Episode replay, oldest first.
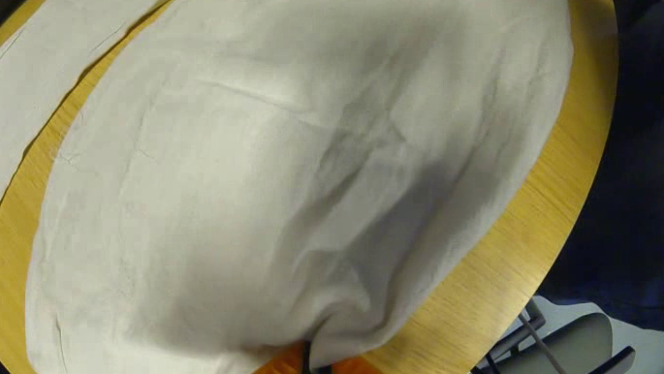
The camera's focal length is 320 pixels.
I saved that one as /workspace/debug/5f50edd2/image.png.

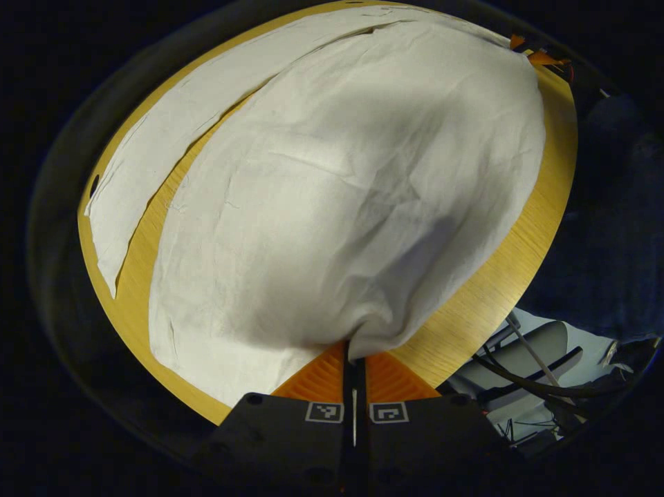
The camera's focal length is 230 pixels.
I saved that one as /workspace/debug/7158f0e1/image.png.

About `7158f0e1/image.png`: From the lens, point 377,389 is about 7.6 centimetres away.
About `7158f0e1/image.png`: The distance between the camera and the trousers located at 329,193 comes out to 13.8 centimetres.
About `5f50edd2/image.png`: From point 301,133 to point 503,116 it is 10.5 centimetres.
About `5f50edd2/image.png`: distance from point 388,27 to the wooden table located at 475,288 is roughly 16.6 centimetres
